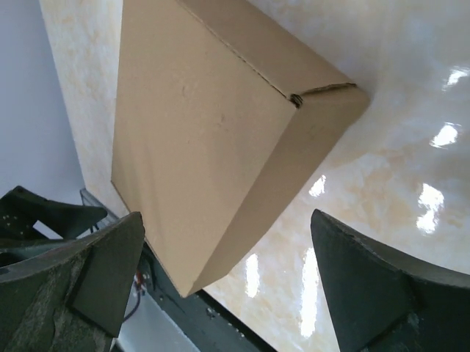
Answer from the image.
the plain brown corrugated cardboard box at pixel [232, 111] z-depth: 0.16 m
